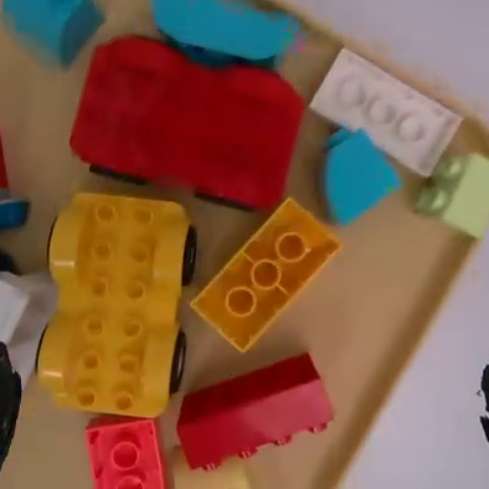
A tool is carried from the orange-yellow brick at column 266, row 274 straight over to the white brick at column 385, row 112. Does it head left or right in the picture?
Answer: right
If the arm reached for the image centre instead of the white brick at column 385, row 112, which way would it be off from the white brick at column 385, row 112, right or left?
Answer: left
